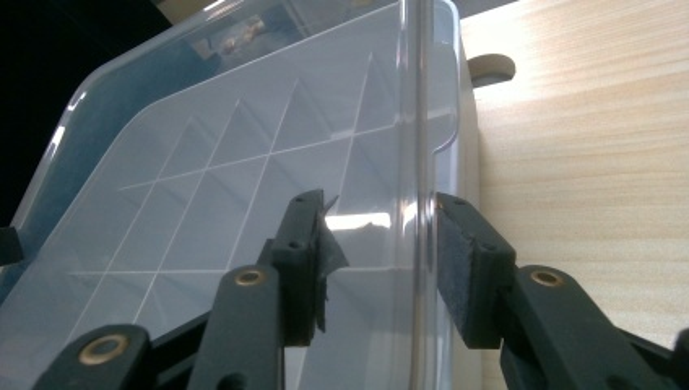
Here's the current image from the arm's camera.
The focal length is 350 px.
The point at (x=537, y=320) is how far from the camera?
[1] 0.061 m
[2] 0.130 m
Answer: [1]
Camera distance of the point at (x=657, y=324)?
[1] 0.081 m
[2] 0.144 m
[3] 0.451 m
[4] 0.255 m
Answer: [2]
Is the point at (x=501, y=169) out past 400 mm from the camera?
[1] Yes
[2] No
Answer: [2]
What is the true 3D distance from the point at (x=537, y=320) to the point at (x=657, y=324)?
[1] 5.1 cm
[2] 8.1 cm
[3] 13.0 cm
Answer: [3]
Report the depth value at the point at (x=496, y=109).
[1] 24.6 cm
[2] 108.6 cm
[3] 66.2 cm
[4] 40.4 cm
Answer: [1]
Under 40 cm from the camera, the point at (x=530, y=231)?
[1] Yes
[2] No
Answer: [1]
